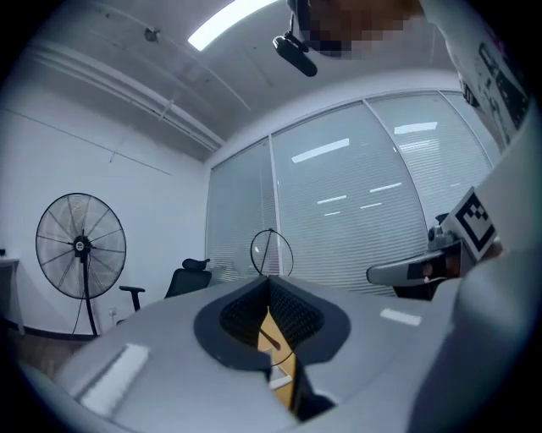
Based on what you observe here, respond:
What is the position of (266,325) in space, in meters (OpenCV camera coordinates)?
(-0.009, 0.520, 0.489)

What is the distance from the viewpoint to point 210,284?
1.40 meters

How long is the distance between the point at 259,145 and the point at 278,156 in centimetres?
38.8

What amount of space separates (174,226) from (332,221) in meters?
1.80

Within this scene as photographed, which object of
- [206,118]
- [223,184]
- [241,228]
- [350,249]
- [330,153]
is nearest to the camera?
[350,249]

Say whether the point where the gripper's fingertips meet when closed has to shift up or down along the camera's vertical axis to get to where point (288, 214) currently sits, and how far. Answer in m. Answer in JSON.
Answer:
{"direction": "up", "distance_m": 0.056}

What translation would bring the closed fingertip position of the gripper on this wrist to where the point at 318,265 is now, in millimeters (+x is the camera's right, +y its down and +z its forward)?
(363, 318, 757)

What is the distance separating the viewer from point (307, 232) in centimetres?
96.6

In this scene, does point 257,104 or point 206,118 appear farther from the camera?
point 206,118

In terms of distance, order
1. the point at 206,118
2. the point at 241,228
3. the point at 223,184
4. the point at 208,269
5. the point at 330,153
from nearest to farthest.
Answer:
the point at 330,153 → the point at 241,228 → the point at 208,269 → the point at 223,184 → the point at 206,118

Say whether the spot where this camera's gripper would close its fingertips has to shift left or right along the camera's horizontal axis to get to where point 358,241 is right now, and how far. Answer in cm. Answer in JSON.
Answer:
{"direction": "right", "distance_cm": 61.3}

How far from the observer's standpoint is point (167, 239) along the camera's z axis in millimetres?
1347

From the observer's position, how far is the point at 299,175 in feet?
3.63

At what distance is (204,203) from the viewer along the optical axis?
1787 millimetres

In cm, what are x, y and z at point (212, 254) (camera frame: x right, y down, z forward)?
(-68.7, 49.2, 148.2)

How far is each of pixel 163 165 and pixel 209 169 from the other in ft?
2.33

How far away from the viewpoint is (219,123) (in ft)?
6.95

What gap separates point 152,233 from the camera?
121.6 centimetres

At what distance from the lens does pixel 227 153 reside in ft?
5.84

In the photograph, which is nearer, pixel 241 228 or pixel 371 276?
pixel 371 276

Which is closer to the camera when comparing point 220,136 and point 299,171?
point 299,171

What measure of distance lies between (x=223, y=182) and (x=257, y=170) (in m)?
0.55

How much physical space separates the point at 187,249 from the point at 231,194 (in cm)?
95.6

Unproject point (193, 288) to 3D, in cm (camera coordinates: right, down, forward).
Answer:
(-72.3, 72.1, 103.5)

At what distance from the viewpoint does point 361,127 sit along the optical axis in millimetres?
877

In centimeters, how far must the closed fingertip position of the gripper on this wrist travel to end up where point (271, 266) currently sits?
102.5

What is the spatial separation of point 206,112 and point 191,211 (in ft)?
6.14
